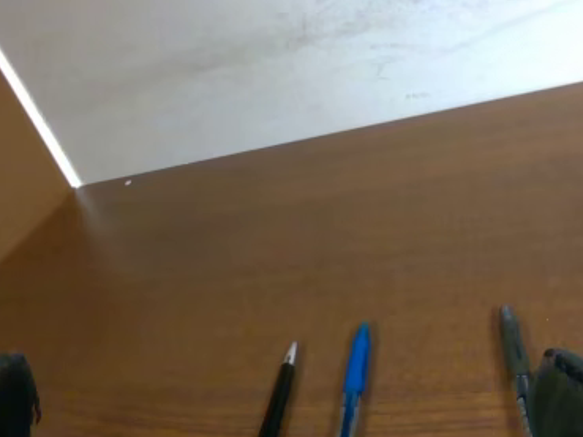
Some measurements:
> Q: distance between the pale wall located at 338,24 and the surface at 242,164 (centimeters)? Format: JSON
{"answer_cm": 20.6}
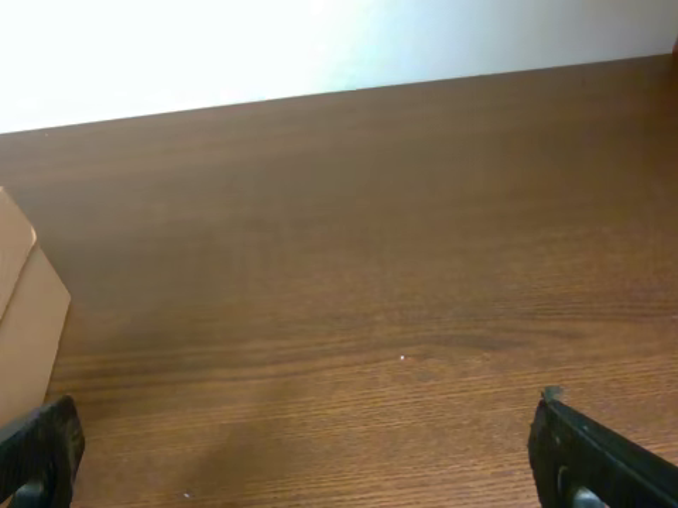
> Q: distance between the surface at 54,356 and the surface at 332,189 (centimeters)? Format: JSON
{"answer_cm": 26.2}
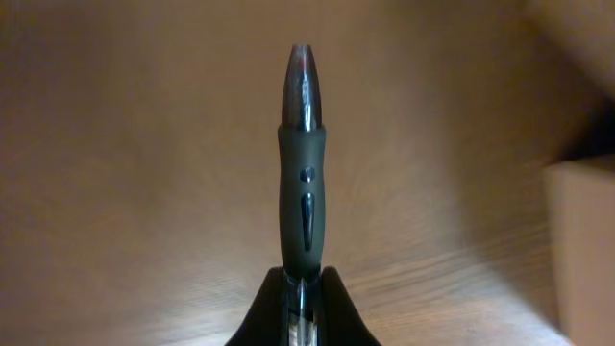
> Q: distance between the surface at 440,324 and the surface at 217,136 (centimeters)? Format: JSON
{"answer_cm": 20.3}
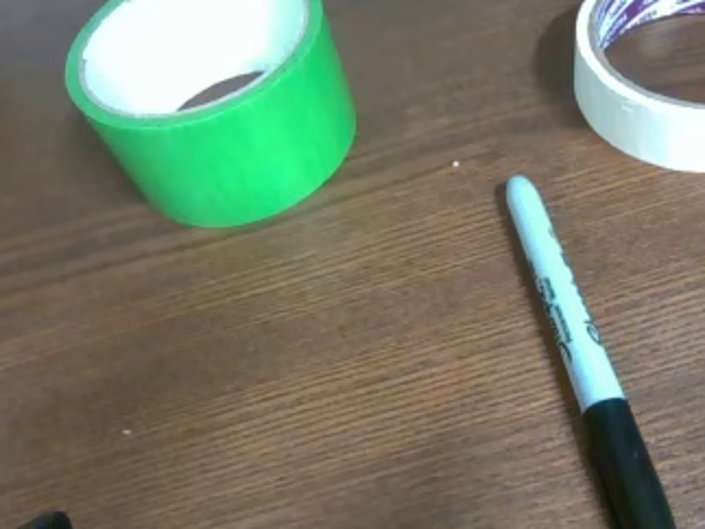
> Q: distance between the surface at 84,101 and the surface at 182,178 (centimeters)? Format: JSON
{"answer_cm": 3.8}
